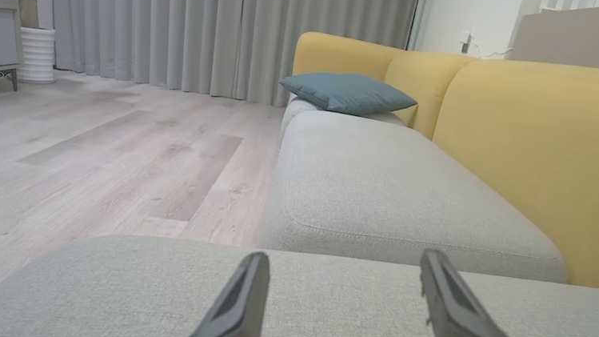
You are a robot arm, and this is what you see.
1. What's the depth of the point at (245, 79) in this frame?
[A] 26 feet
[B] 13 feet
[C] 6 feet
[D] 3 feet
B
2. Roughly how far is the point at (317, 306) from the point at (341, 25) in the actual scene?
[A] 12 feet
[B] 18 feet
A
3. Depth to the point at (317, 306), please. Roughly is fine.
1 foot
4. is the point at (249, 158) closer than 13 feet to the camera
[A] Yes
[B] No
A
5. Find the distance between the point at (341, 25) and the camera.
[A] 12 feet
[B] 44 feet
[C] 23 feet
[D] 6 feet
A
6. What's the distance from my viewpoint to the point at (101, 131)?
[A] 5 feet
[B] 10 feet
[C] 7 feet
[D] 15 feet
C
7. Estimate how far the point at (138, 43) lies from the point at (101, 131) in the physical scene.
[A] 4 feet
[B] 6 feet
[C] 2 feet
B
